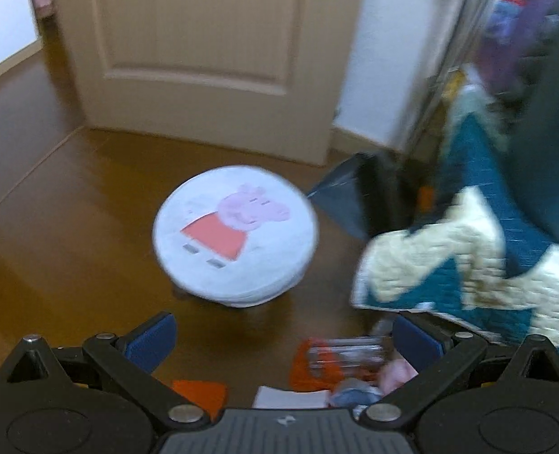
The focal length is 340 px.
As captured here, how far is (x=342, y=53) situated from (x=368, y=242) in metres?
0.443

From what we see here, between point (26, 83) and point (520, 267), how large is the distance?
76.94 inches

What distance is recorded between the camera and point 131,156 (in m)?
0.915

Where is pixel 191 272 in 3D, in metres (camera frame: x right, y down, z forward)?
(-0.138, 0.070, 0.516)

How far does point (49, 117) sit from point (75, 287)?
803 mm

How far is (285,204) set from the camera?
614 mm

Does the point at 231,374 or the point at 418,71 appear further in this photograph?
the point at 418,71

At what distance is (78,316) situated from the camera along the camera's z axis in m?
0.619

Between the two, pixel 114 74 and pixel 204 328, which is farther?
pixel 114 74

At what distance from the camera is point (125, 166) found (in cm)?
88.8

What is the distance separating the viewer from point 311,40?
2.159ft

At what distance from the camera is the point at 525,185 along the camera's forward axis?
0.338 meters

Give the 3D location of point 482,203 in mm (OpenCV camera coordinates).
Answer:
(243, -29, 353)

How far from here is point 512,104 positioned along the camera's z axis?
43.9 cm

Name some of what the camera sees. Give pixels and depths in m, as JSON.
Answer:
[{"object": "dustpan", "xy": [356, 200], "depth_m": 0.847}, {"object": "round Peppa Pig stool", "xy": [237, 233], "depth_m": 0.569}, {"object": "wooden door", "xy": [208, 38], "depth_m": 0.697}]

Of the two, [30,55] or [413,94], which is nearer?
[413,94]

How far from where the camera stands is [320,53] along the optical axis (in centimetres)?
68.0

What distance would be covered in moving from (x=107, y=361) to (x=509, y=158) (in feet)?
1.640
